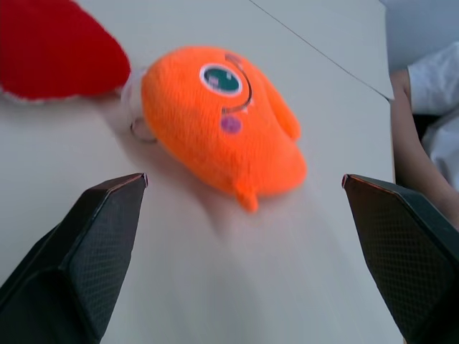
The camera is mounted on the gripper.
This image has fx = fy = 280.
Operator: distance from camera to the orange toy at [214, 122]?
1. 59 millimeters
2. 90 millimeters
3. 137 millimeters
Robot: 3.
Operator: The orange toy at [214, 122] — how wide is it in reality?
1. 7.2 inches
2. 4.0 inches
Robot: 2.
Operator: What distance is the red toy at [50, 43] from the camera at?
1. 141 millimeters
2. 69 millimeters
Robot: 1.
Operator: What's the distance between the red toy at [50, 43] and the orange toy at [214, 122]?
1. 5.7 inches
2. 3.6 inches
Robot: 2.
